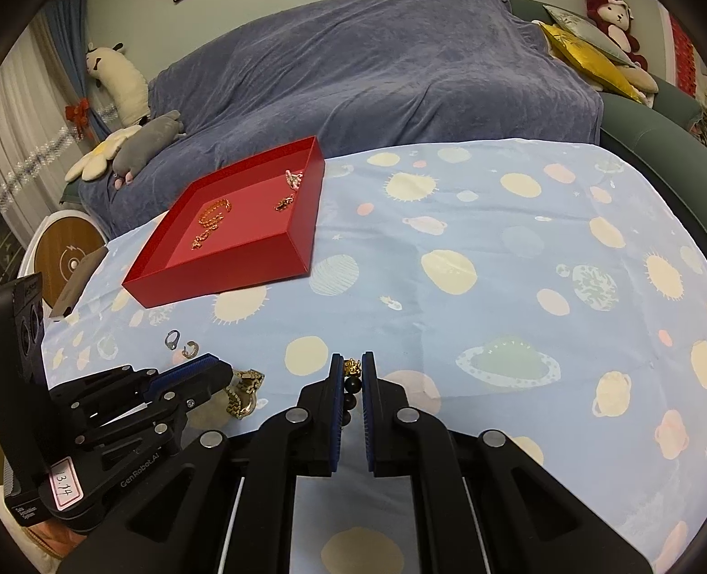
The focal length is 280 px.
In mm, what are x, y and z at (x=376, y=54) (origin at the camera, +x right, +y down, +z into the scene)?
(96, -940, 837)

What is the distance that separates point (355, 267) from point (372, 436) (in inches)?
7.23

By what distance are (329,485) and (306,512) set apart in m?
0.02

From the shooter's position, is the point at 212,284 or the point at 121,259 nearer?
the point at 212,284

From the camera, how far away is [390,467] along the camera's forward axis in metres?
0.07

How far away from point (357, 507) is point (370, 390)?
0.10 metres

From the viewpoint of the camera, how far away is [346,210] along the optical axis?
0.30 m

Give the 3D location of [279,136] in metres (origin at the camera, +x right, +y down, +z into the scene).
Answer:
(-0.227, -0.463, 0.748)

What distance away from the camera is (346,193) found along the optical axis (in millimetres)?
328

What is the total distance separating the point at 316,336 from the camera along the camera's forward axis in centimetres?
21.0

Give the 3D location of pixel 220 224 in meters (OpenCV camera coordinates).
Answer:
(-0.191, -0.091, 0.364)

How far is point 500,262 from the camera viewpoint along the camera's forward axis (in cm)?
21.2

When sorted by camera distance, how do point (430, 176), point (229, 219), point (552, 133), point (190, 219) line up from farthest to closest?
point (552, 133)
point (190, 219)
point (229, 219)
point (430, 176)

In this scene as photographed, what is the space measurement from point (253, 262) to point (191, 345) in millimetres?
102

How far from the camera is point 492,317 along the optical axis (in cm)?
18.4

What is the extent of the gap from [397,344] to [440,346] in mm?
29

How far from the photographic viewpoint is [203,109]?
106.1 cm

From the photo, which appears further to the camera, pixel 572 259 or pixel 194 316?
pixel 194 316

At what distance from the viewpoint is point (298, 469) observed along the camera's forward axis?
6.5cm

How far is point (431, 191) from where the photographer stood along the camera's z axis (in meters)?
0.30

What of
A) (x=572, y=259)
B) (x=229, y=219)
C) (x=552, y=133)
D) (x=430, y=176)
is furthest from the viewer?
(x=552, y=133)

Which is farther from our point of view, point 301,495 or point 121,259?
point 121,259

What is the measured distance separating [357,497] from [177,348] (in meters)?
0.21
